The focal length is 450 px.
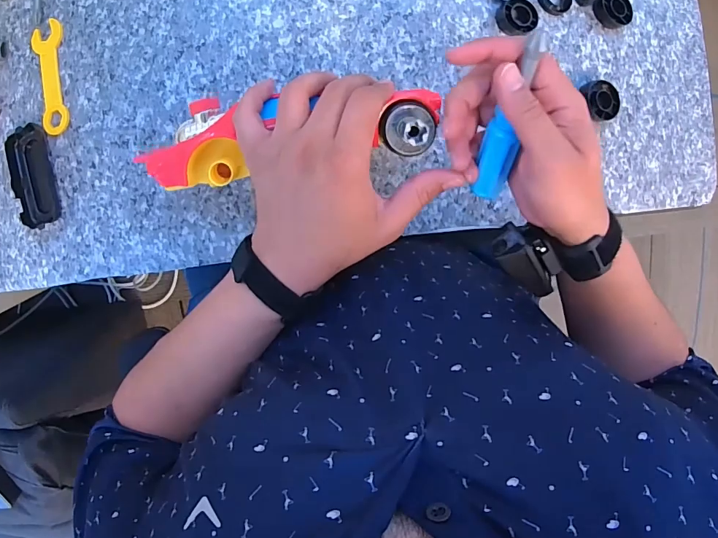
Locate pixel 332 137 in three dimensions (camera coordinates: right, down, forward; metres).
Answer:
(-0.018, -0.085, 0.281)

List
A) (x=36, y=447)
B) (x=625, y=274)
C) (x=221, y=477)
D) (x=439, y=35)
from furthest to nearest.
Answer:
(x=36, y=447) → (x=439, y=35) → (x=625, y=274) → (x=221, y=477)

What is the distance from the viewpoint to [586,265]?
291 millimetres

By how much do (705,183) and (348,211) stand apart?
1.721 ft

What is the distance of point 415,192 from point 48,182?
1.240 ft

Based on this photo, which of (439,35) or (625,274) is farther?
(439,35)

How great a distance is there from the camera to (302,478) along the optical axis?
208 millimetres

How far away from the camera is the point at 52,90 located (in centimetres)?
36.9

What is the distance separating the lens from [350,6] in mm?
391

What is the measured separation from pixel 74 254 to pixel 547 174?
45.8 centimetres

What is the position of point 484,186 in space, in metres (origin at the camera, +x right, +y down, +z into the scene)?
(0.091, -0.059, 0.313)

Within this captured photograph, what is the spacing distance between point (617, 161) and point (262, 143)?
40.6 centimetres

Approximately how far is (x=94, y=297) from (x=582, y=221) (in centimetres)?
124.3

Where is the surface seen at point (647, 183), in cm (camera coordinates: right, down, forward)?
(35.6, -10.5, 46.5)

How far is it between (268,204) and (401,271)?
0.418ft

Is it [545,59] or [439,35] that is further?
[439,35]

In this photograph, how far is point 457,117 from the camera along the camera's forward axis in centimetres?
27.5

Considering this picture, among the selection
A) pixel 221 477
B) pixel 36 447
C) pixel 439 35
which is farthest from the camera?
pixel 36 447

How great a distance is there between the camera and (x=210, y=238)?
0.432 metres

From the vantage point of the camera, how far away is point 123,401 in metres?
0.333

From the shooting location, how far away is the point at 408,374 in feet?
0.858

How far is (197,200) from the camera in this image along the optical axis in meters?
0.423
